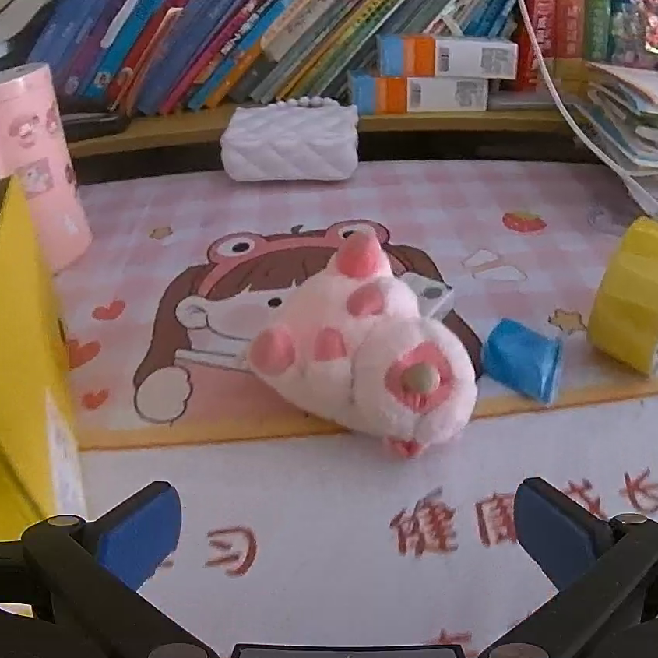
- Does the white quilted pouch at <307, 138> fit in 0.05 metres of space side to side? Return a boolean.
- false
- Give me the range from the camera to the white quilted pouch at <307, 138>. Reply in plain English.
- Close to 0.483 metres.
- the depth at the pink cylinder? Reply in plain English.
- 0.342 metres.
